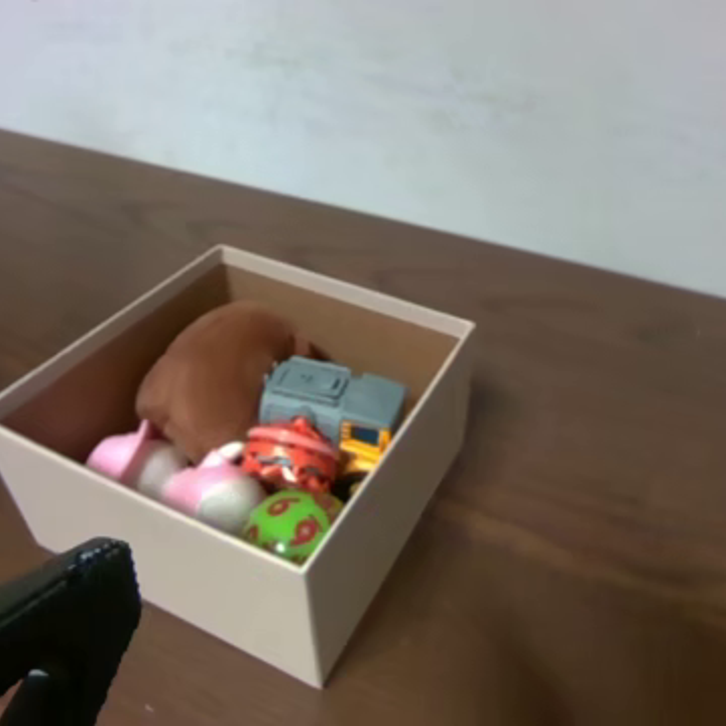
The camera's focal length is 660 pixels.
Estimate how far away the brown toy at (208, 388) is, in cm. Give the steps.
Actual size ≈ 9.5 cm
Edges: (165, 432), (281, 316)
Size in the image = sqrt((281 - 165)^2 + (432 - 316)^2) = 164 px
Depth = focal length * actual size / size in the image = 660 * 9.5 / 164 = 38.2 cm
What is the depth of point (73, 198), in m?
0.688
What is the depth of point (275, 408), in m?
0.372
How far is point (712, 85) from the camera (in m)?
0.505
